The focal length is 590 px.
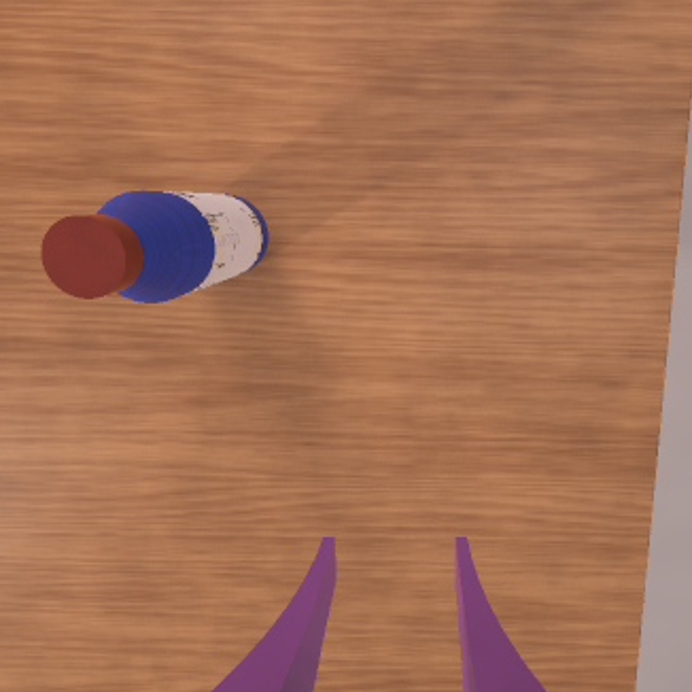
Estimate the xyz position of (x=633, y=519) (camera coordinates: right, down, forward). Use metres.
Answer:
(0.200, 0.119, 0.383)

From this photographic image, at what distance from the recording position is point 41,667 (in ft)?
1.548

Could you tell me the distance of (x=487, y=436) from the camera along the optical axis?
0.384m

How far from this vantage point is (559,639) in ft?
1.352

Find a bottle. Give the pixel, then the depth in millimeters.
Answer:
[153,245], 246 millimeters

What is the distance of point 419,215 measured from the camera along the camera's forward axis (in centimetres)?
35.7

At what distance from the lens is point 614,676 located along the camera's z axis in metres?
0.413

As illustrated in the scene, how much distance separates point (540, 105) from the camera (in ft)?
1.087

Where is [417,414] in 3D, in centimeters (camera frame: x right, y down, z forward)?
(5.1, 4.5, 38.8)

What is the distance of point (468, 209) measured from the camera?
0.352m

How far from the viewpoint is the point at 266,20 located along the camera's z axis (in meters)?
0.344
